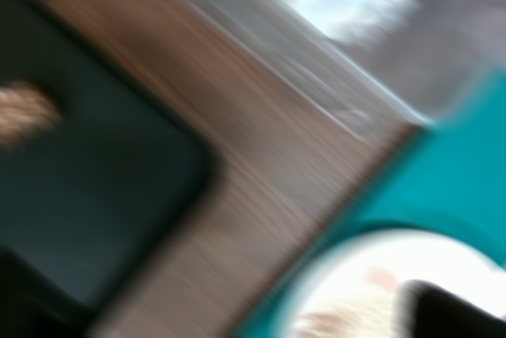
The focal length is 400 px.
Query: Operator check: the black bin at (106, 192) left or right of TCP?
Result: left
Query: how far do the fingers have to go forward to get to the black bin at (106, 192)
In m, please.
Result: roughly 0.185 meters
